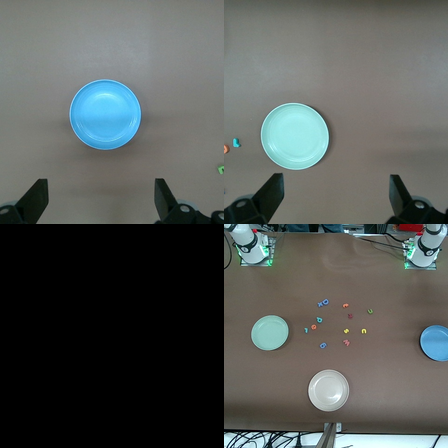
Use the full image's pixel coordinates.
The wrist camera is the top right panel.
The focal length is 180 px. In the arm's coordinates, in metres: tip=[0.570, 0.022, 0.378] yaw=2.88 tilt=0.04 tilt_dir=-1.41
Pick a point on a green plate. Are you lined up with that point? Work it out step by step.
Green plate: at (295, 136)
Going straight down, the gripper lands at: (347, 122)
Error right in the picture ≈ -0.159 m
Error up in the picture ≈ -0.040 m
Picture right, in the arm's axes = (cos(yaw), sin(yaw)) = (cos(2.88), sin(2.88)) = (-0.966, 0.259)
Picture up, in the arm's axes = (-sin(yaw), cos(yaw)) = (-0.259, -0.966)
Move = error right · picture right + error up · picture up = -0.159 · (-0.966, 0.259) + (-0.040) · (-0.259, -0.966) = (0.164, -0.003) m
Target = tip + move = (0.570, 0.022) + (0.164, -0.003) = (0.734, 0.019) m
Length of the move = √(0.164² + (-0.003)²) = 0.164 m
Lined up (within 0.02 m)? 0.164 ≥ 0.02, so no
